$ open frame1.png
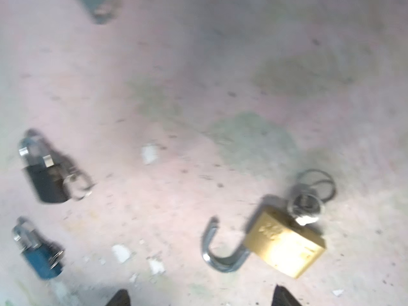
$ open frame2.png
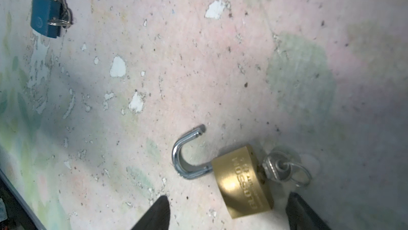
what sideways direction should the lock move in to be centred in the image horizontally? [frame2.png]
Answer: Right.
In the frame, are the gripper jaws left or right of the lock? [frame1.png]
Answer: Left.
